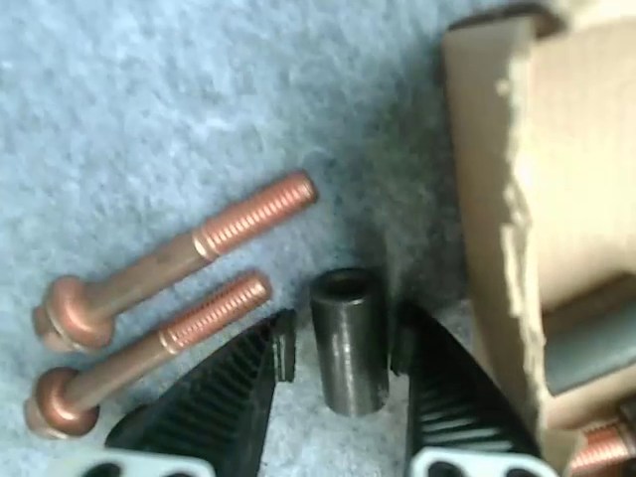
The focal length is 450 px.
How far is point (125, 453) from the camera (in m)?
0.07
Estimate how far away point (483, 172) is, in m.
0.07
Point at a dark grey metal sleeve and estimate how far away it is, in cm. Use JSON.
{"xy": [348, 297], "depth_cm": 10.0}
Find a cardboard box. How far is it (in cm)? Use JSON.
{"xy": [542, 77], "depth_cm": 9.2}
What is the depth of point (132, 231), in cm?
11.1
